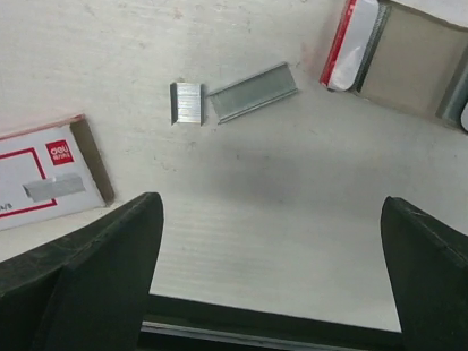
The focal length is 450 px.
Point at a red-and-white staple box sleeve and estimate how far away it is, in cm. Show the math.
Position in the image: (19, 176)
Opposite edges: (8, 133), (32, 223)
Apparent size = √((32 - 8)² + (223 - 133)²) = 93 px
Real size ≈ 4.0 cm
Distance = focal length × real size / apparent size = 450 × 4.0 / 93 = 19.4 cm
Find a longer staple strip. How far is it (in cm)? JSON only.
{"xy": [250, 93], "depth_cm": 18.5}
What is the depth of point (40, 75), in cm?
18.5
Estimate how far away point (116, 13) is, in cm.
17.7
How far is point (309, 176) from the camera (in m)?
0.197
